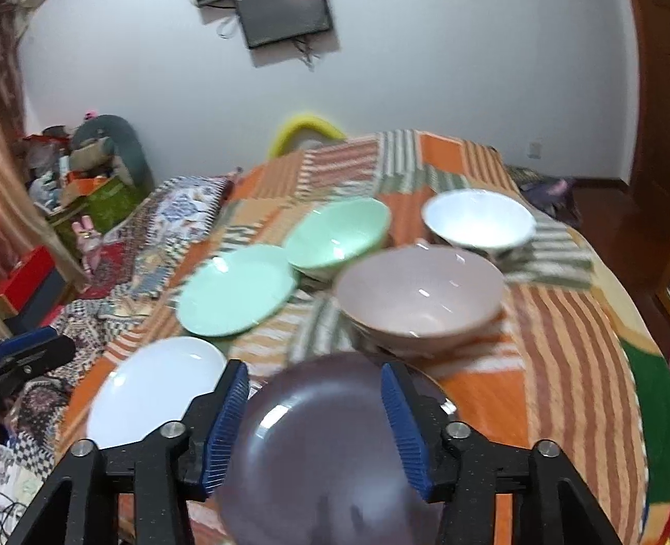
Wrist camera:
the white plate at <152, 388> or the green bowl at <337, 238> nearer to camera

the white plate

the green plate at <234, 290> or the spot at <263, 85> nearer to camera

the green plate at <234, 290>

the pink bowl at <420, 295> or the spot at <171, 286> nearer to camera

the pink bowl at <420, 295>

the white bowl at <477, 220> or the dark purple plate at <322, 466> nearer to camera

the dark purple plate

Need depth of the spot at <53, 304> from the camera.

77.2 centimeters

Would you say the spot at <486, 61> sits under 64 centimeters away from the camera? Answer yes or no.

no

